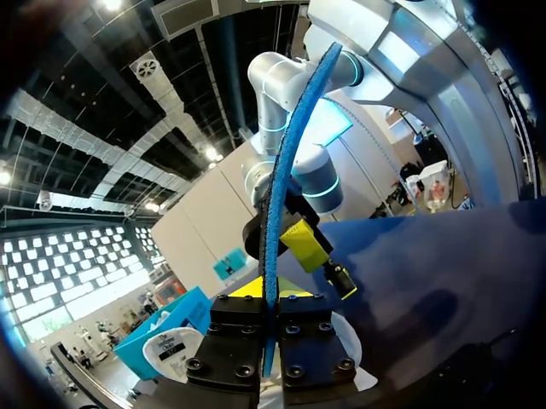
[INFO] the spot at pixel (216, 128) observed depth: 585 centimeters
[INFO] viewer distance to the spot at pixel (164, 154): 542 centimeters
[INFO] the spot at pixel (423, 188) observed depth: 173 centimeters
[INFO] distance to the spot at pixel (335, 296) minus distance to the spot at pixel (212, 331): 24 centimeters
